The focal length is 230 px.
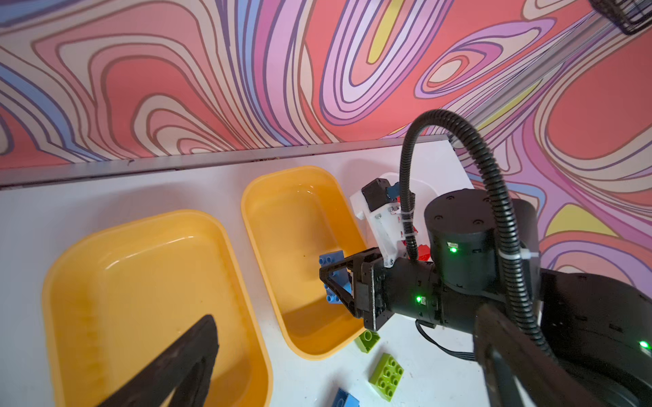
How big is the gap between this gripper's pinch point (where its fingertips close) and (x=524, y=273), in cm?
13.2

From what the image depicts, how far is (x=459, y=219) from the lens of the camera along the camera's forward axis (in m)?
0.171

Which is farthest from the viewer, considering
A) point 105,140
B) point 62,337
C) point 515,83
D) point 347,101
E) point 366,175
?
point 515,83

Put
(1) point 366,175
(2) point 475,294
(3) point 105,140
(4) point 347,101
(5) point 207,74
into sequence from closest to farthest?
1. (2) point 475,294
2. (5) point 207,74
3. (3) point 105,140
4. (4) point 347,101
5. (1) point 366,175

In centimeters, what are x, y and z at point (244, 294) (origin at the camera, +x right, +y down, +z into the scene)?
(-10.0, 10.6, 27.3)

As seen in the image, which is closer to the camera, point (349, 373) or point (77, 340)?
point (77, 340)

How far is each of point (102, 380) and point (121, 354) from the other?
23 millimetres

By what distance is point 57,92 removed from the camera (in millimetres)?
250

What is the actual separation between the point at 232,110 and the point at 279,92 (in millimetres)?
79

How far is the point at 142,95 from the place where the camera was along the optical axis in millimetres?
285

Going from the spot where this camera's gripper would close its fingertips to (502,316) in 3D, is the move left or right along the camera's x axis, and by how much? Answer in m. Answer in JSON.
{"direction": "right", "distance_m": 0.056}

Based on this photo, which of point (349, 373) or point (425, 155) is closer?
point (349, 373)

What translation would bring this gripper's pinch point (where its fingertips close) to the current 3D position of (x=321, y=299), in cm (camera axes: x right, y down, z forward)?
(-1.1, 10.0, 27.3)

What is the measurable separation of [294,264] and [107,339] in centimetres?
23.1

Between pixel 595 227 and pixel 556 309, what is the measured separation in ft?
1.797

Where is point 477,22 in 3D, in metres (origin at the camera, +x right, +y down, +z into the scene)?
(0.248, -0.277, 0.381)

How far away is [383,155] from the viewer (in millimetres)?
559

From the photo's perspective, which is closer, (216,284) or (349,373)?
(216,284)

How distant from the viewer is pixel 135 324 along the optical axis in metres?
0.273

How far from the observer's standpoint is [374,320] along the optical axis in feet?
0.765

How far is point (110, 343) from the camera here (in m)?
0.259

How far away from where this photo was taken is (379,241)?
0.827 ft

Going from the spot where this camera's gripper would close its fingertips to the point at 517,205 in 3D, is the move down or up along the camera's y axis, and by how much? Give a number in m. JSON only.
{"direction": "up", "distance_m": 0.047}

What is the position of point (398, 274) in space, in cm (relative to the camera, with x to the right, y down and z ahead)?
(7.4, 7.4, 24.0)

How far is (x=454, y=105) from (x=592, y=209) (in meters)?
0.372

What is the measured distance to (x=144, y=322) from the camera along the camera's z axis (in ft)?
0.909

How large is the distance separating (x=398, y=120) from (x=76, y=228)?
0.603 meters
